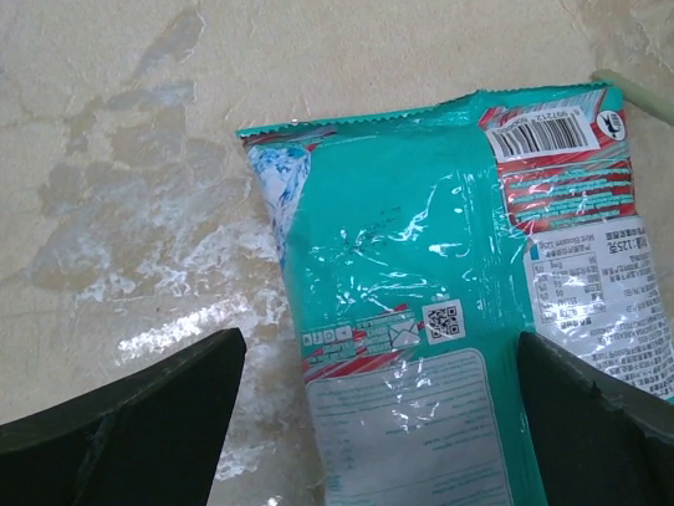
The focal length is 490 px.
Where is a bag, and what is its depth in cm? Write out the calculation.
Location: (460, 224)
Edge pixels: (303, 363), (658, 293)
Apparent span = sqrt((658 - 303)^2 + (363 - 293)^2) = 362 px
Real span ≈ 11.5 cm
Distance from the camera = focal length * real span / apparent span = 490 * 11.5 / 362 = 15.6 cm
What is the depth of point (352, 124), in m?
0.16
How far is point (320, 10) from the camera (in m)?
0.19
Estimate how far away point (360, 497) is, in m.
0.14
